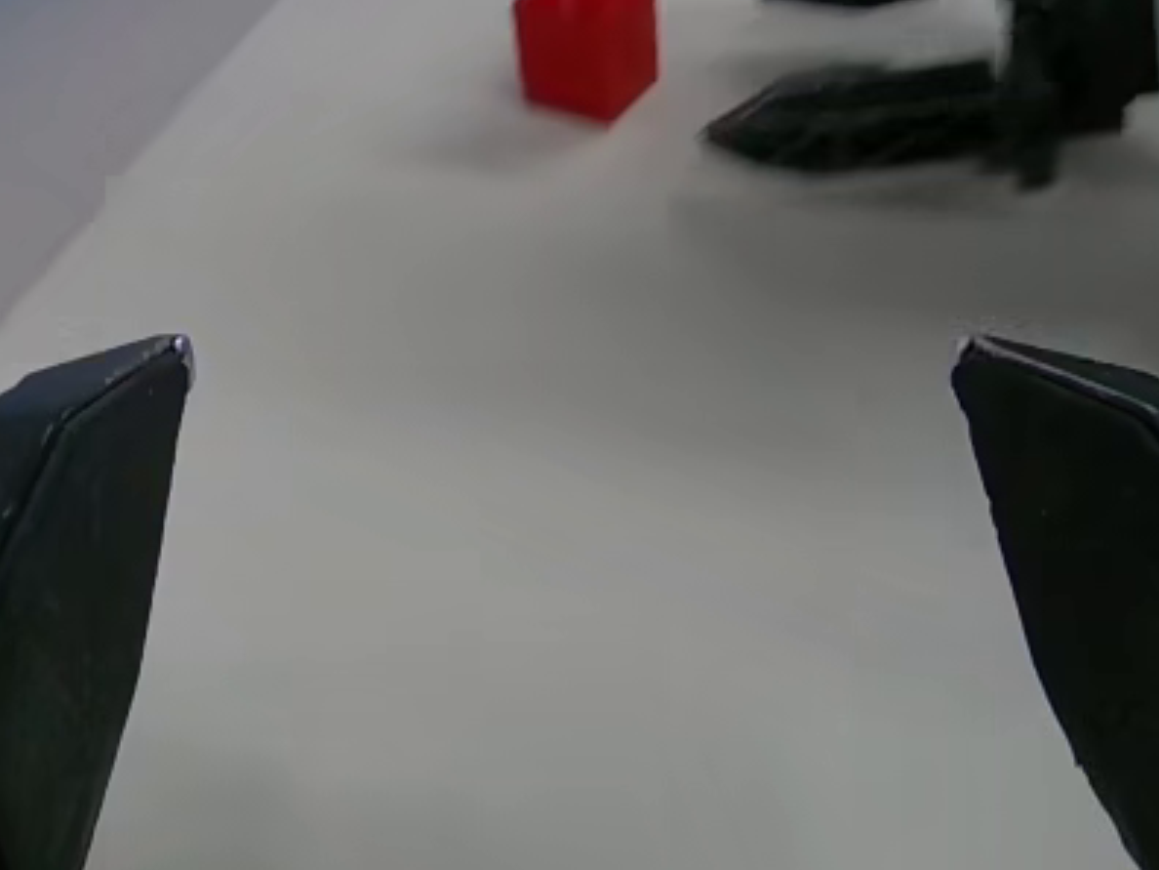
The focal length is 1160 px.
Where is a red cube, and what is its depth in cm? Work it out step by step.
Pixel: (586, 36)
Edges: (516, 35), (657, 35)
Size in the image = 657 - 516 = 141 px
True size: about 4.1 cm
Distance = focal length * true size / size in the image = 1160 * 4.1 / 141 = 33.7 cm
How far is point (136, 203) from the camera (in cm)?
35.3
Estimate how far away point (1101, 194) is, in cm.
28.0
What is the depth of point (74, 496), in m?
0.07
